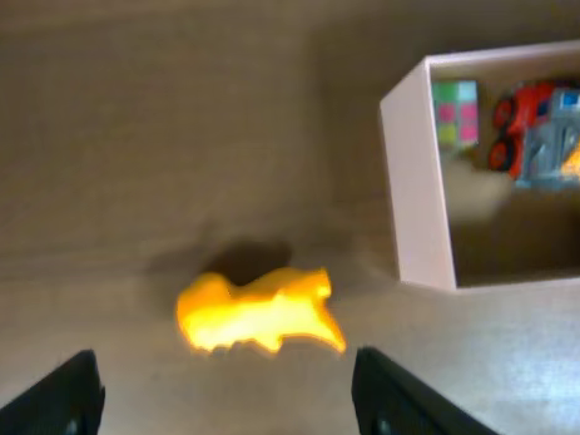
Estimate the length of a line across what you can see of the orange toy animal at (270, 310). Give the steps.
True span ≈ 12.9 cm
Endpoints: (177, 312), (326, 309)
Span in the image = √((326 - 177)² + (312 - 309)²) = 149 px
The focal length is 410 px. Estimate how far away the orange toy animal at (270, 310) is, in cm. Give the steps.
Distance from the camera = focal length × true span / span in the image = 410 × 12.9 / 149 = 35.5 cm
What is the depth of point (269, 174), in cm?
41.7
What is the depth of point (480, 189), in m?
0.412
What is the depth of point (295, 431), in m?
0.402
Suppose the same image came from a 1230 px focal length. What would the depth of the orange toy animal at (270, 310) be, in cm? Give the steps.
Distance from the camera = focal length × true span / span in the image = 1230 × 12.9 / 149 = 106.5 cm
